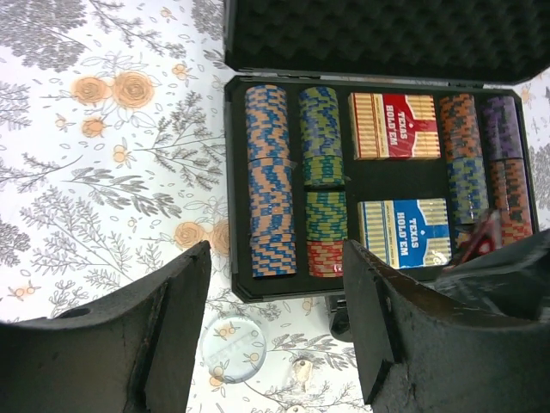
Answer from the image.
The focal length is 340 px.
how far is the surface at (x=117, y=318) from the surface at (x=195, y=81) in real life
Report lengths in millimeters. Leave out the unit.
334
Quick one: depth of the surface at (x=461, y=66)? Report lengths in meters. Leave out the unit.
0.357
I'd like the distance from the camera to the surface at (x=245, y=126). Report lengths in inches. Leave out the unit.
12.1
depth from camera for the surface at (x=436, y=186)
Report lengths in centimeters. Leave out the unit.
34.1
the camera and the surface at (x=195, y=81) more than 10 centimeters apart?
yes
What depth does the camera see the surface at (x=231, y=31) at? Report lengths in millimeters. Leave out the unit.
267
